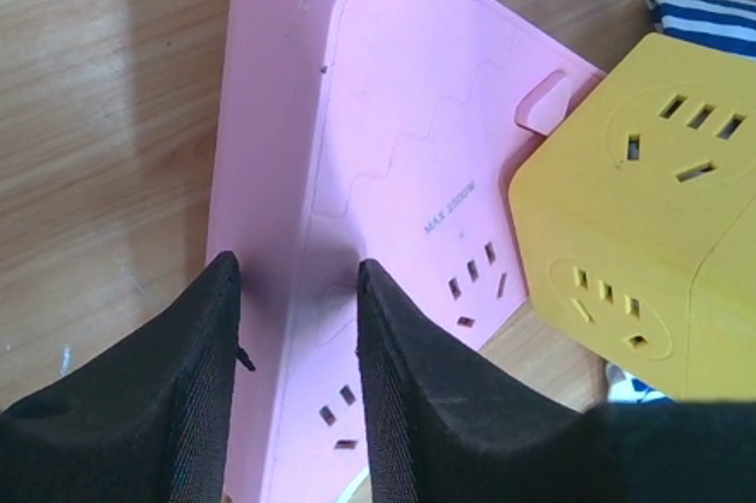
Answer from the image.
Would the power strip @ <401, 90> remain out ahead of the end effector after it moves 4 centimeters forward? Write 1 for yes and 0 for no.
0
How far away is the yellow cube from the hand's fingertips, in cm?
8.2 centimeters
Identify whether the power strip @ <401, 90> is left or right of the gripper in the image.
Right
